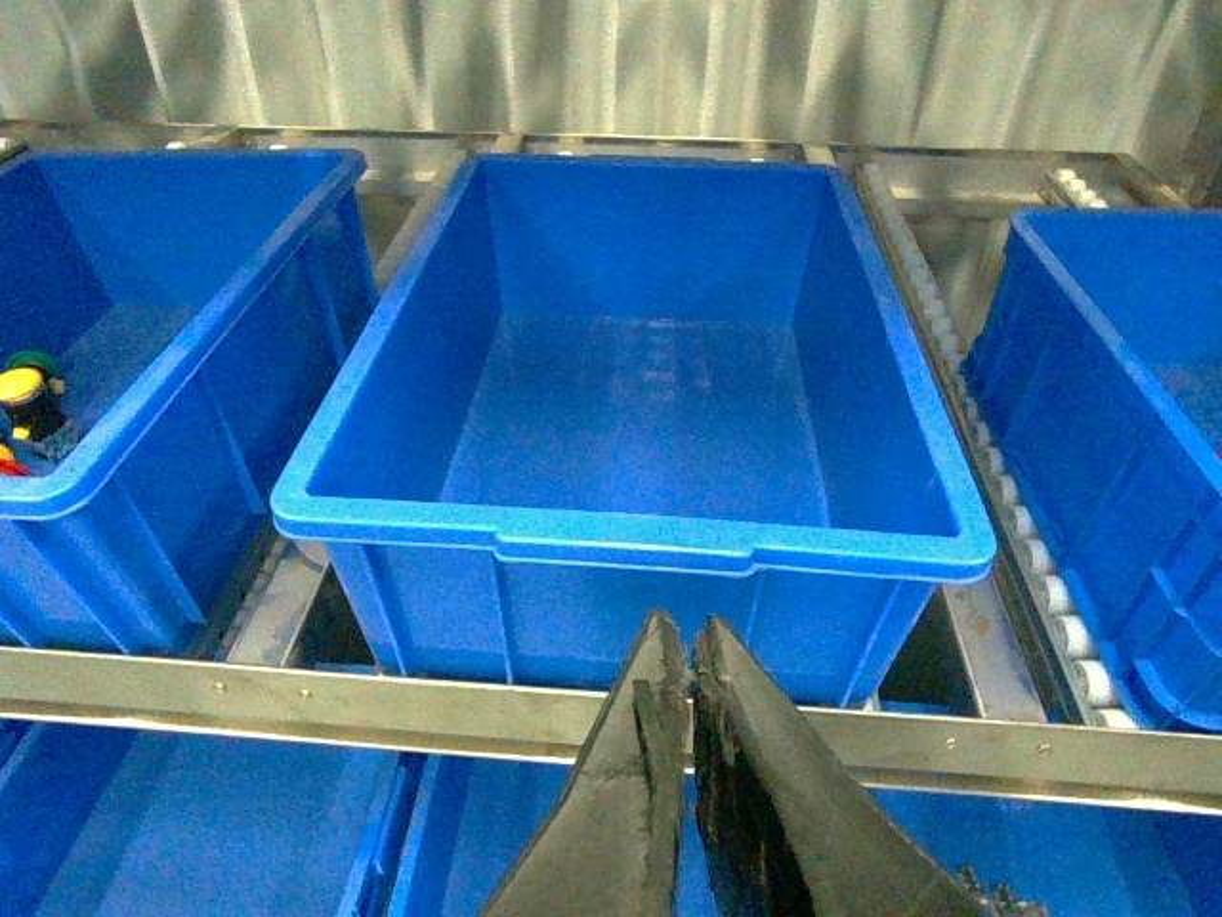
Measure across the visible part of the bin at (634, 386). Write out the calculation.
Physical span ≈ 35.2 cm
Edge pixels: (323, 403), (958, 443)
Apparent span = √((958 − 323)² + (443 − 403)²) = 636 px
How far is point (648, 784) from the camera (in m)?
0.07
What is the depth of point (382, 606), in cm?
42.0
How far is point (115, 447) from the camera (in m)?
0.40
